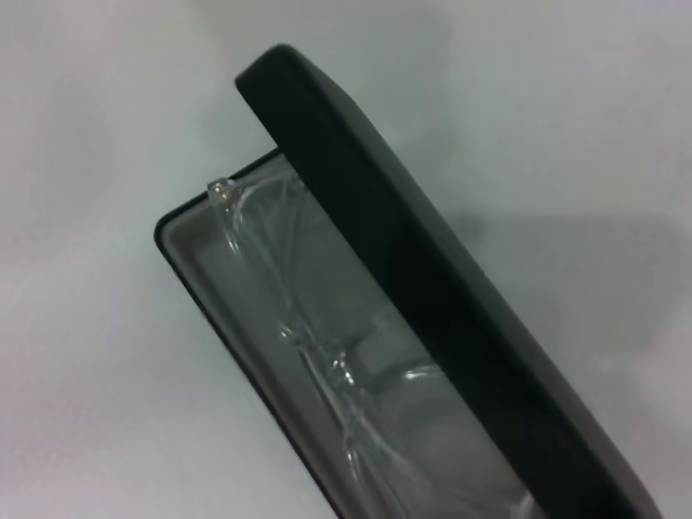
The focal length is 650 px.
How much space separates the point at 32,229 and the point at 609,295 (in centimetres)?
20.9

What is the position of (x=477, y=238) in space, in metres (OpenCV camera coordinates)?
(0.047, -0.009, 0.247)

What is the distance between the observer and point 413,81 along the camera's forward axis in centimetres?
25.9

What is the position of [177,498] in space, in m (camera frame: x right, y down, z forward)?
(-0.057, 0.077, 0.213)

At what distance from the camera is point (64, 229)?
230 mm

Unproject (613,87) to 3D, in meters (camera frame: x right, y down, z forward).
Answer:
(0.106, -0.071, 0.270)

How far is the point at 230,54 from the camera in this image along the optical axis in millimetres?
253

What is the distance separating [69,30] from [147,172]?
2.52 inches

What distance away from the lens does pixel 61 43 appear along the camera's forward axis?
0.247 meters

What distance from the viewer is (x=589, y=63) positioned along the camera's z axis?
0.889ft

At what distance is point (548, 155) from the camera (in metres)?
0.259

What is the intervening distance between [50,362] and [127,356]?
2.4 centimetres

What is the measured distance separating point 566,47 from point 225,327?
0.178 meters

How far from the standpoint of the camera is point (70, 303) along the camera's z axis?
0.737 feet

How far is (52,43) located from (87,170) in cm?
5.3

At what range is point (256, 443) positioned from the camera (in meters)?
0.220

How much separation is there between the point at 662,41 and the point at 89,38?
23.1 cm

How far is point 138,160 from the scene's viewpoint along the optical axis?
23.9 cm
